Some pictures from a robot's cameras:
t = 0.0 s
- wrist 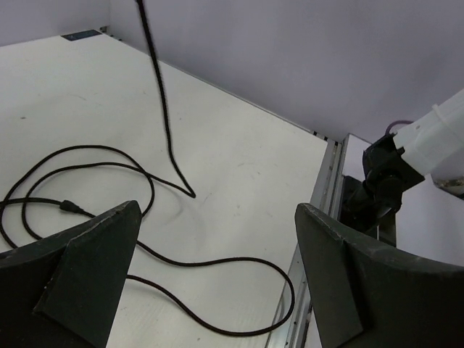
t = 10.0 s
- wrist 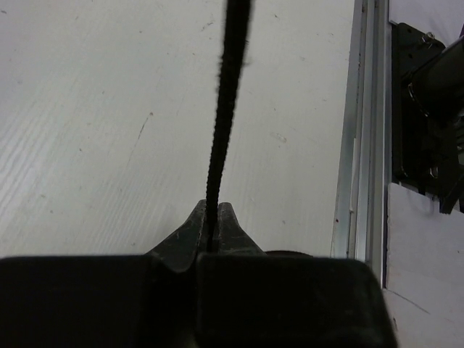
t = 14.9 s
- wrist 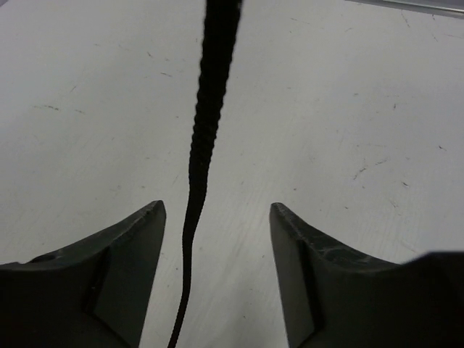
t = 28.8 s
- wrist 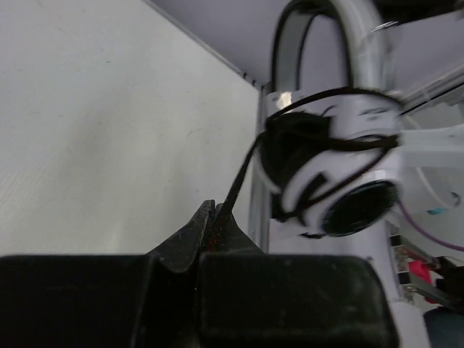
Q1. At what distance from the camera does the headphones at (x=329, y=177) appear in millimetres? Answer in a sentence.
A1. The depth is 225 mm.

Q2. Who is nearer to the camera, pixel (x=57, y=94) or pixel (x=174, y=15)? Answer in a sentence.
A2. It looks like pixel (x=57, y=94) is nearer.

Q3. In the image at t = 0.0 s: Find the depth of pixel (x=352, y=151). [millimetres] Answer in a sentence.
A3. Pixel (x=352, y=151) sits about 680 mm away.

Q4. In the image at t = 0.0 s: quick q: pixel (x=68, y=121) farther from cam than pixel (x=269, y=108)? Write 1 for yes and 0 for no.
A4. 0

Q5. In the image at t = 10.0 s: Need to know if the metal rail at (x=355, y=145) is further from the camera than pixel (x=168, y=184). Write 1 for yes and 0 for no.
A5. 1

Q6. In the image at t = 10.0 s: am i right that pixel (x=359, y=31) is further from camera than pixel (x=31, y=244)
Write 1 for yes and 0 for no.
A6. 1

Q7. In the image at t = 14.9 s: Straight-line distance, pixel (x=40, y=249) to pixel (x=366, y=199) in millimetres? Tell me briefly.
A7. Somewhere around 280 mm.

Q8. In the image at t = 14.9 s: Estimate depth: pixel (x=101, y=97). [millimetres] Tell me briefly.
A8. Looks like 321 mm.

